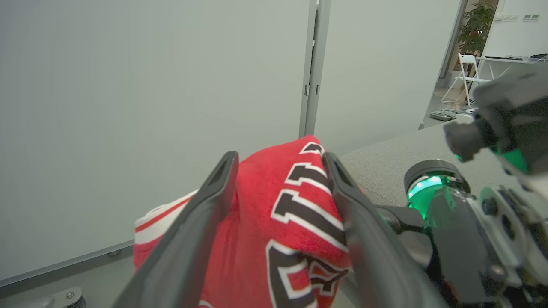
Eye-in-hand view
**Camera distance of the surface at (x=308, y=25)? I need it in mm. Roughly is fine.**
approx. 656 millimeters

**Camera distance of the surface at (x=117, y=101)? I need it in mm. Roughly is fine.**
approx. 466 millimeters

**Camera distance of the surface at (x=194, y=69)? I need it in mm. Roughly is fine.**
approx. 527 millimeters

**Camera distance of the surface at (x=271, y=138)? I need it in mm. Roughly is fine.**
approx. 745 millimeters

